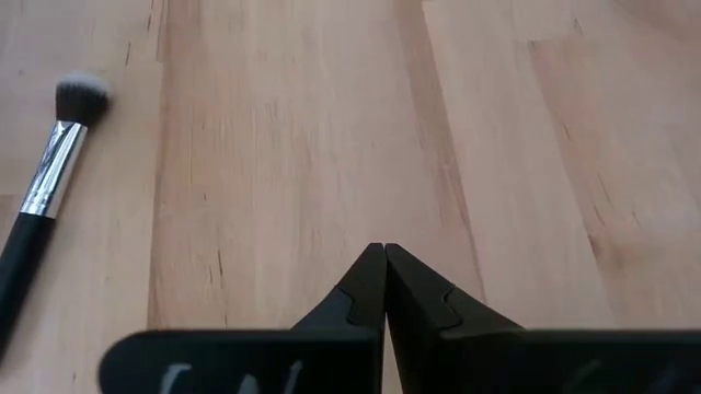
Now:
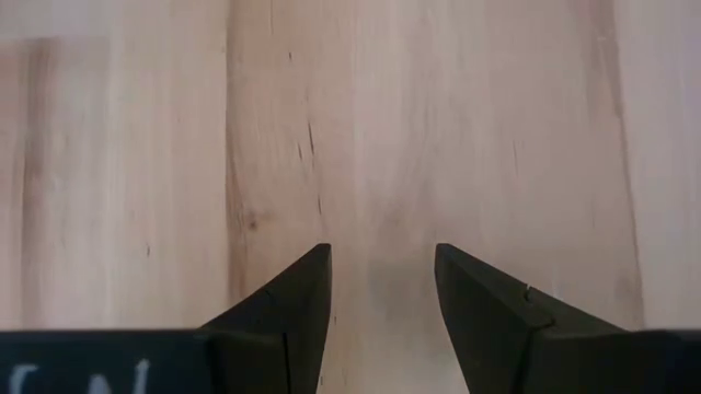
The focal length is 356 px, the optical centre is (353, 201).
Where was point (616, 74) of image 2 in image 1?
[459, 192]
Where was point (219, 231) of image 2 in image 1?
hidden
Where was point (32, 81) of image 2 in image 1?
out of view
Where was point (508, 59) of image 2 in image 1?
[375, 186]
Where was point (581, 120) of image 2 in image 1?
[435, 230]
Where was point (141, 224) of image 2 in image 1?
[73, 350]
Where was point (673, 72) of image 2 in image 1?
[501, 187]
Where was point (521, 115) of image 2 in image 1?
[388, 230]
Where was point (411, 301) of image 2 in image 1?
out of view
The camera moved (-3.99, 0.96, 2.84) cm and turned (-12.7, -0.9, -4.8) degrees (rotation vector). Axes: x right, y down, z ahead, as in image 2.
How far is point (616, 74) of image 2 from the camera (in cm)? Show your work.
Match in image 1: (459, 192)
Lens distortion: small
With the camera's turn undone = (459, 192) rotated by (12.7, 0.9, 4.8) degrees = (472, 121)
Parallax in x = 472 − 616 = -144 px
Pixels from centre = 472 − 353 = 119 px
Depth = (focal length × move right − pixels from centre × move ahead) ÷ parallax = (356 × (-3.99) − 119 × 2.84) ÷ (-144) = (-1420.44 − 337.96) ÷ (-144) = -1758.4 ÷ (-144) = 12.2 cm
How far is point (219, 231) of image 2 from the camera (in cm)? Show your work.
Match in image 1: hidden, so can't triangulate
Estimated depth ≈ 12.3 cm
